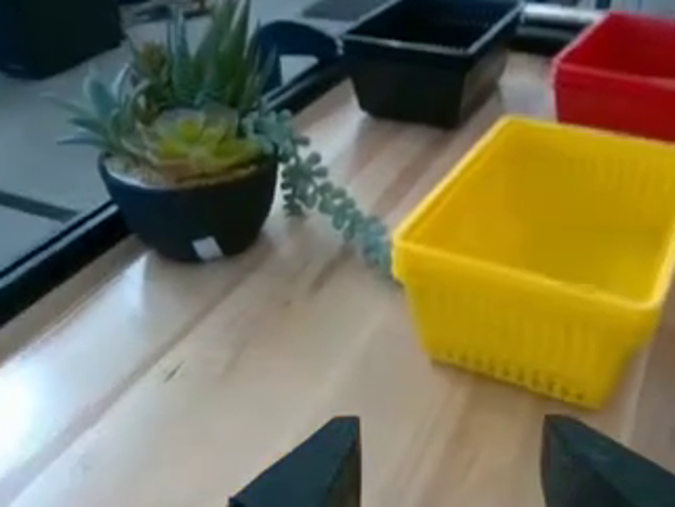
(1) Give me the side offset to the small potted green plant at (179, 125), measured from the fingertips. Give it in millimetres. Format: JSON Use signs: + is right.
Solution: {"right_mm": -128}
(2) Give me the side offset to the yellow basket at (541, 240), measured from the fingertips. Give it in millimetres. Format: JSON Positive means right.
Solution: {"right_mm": 75}
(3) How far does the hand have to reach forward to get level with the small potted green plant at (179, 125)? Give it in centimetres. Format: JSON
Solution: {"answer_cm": 28.1}
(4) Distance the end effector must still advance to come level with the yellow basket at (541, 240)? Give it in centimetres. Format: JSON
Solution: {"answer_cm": 30.8}
